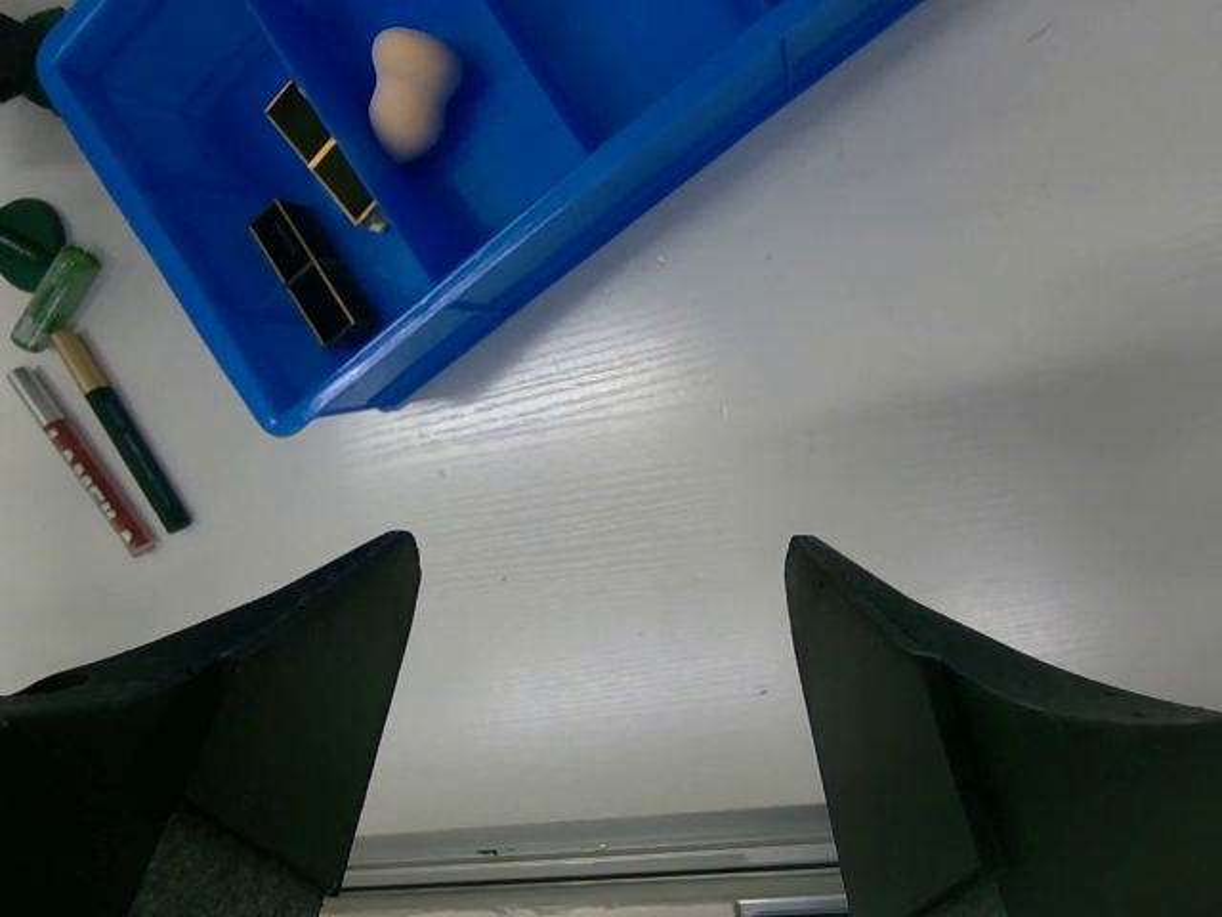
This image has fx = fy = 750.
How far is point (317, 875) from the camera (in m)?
0.104
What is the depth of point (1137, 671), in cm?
32.1
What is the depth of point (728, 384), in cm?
34.7
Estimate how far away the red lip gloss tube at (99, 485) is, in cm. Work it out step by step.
True span ≈ 13.3 cm
Edges: (18, 369), (146, 553)
Apparent span = √((146 - 18)² + (553 - 369)²) = 224 px
Depth = focal length × true span / apparent span = 750 × 13.3 / 224 = 44.5 cm
